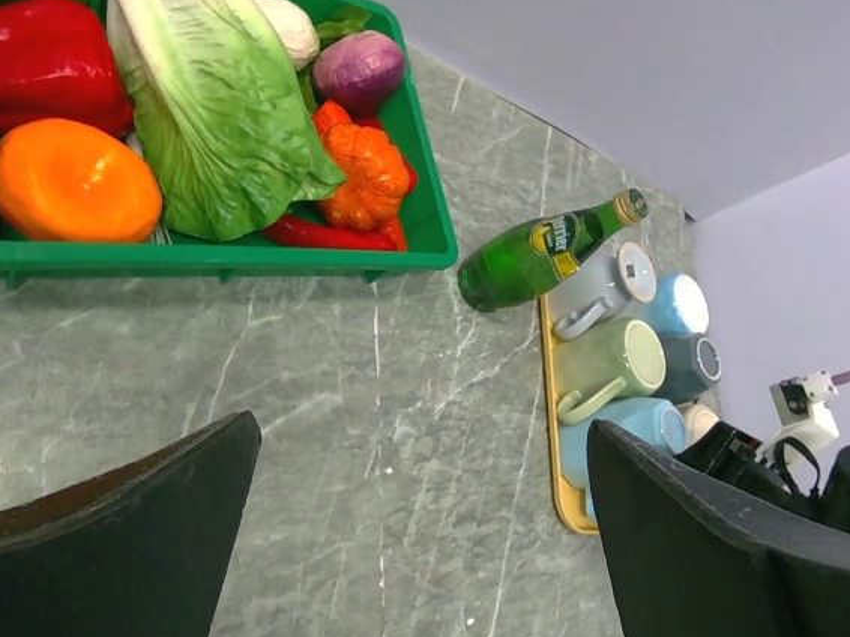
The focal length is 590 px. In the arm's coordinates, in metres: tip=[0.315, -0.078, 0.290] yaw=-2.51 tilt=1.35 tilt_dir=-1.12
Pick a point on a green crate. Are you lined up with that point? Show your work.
Green crate: pixel (12, 257)
Where the gripper would land, going straight down: (140, 526)
Gap right in the picture: about -0.098 m
Gap up in the picture: about 0.113 m
Picture right, in the arm's axes = (cos(yaw), sin(yaw)) = (cos(-2.51), sin(-2.51)) = (-0.807, -0.590)
Picture up, in the arm's axes = (-sin(yaw), cos(yaw)) = (0.590, -0.807)
Move = gap right * picture right + gap up * picture up = -0.098 * (-0.807, -0.590) + 0.113 * (0.590, -0.807) = (0.146, -0.033) m
Target = tip + move = (0.315, -0.078) + (0.146, -0.033) = (0.461, -0.111) m
Distance to move = sqrt(0.146^2 + (-0.033)^2) = 0.150 m
Lined up (within 0.02 m)? 0.150 >= 0.02, so no
